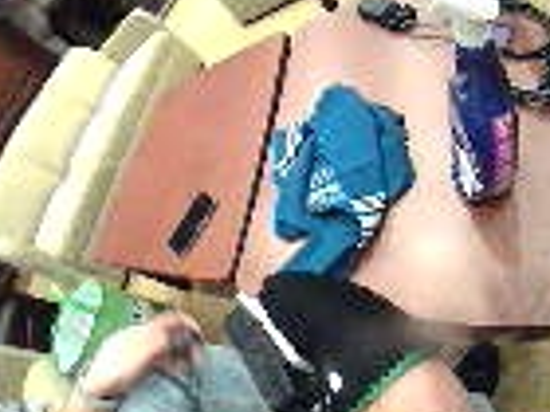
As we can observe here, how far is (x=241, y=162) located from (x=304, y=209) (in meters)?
0.212

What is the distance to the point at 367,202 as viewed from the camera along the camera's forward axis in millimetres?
446

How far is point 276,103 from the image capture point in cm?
67.3

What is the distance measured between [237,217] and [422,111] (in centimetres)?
38.6

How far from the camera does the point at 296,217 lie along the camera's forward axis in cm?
50.9

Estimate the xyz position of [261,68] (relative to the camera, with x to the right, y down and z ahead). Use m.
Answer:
(-0.024, -0.344, 0.724)

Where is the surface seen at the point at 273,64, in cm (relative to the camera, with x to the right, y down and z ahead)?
(0.5, -34.2, 69.9)

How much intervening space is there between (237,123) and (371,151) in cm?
36.4

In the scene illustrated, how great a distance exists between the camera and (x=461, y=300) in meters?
0.351

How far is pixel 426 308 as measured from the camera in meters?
0.375

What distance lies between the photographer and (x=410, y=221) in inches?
16.75

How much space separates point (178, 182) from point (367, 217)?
52.3 centimetres

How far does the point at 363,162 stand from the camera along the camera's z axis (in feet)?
1.489

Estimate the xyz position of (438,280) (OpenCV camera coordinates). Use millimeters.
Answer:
(216, 96, 379)

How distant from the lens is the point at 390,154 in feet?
1.484

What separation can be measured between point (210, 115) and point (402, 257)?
60.3cm

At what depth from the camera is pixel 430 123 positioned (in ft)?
1.448

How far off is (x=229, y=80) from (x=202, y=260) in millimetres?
498
